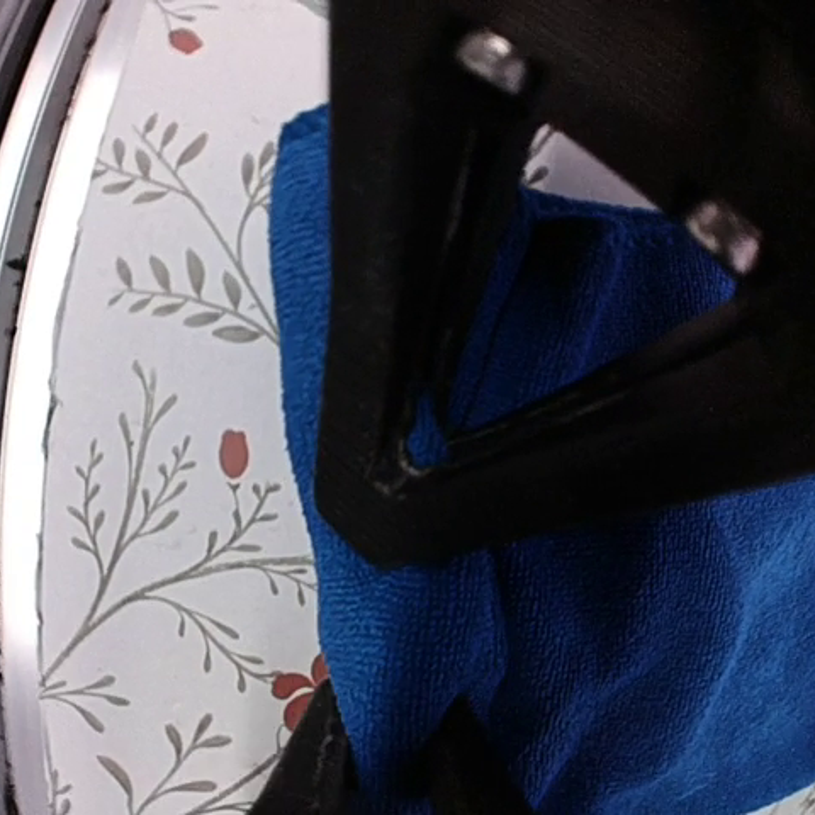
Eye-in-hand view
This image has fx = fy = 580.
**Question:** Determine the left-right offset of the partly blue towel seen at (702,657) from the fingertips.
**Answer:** Right: 6.7 cm.

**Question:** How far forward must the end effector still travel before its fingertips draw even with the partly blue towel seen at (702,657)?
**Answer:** ~0.6 cm.

